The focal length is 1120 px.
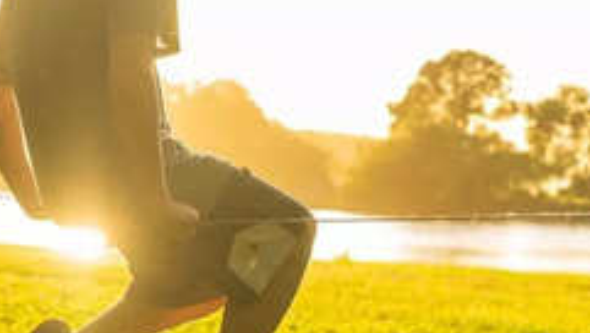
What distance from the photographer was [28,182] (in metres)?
3.30

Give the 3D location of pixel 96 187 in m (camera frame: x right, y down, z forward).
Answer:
(-0.53, 0.06, 2.96)

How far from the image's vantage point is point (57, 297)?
7.17 m

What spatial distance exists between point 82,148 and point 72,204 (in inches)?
6.7

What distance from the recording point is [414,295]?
1042cm

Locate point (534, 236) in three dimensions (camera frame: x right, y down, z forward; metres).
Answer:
(12.34, 3.59, 61.34)

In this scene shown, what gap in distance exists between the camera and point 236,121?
221 ft

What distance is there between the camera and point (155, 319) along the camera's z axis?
3.18 m

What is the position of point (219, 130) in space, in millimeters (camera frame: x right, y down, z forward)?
(-4474, -2088, 66111)

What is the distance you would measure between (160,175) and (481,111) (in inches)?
3164

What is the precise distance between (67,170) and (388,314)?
5005 mm

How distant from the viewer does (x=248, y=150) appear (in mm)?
68940

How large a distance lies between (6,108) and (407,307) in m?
5.78

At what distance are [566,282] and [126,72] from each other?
1663cm

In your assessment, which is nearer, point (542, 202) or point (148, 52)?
point (148, 52)

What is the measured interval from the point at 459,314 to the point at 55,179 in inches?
213

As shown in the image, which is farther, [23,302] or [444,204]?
[444,204]

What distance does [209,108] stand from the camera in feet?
218

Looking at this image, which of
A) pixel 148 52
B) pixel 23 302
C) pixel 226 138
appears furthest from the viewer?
pixel 226 138

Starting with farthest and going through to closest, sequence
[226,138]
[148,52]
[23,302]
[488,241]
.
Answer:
[226,138] → [488,241] → [23,302] → [148,52]

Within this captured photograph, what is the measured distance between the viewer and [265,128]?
7161 centimetres

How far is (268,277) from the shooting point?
3.05m

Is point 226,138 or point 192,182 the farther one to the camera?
point 226,138
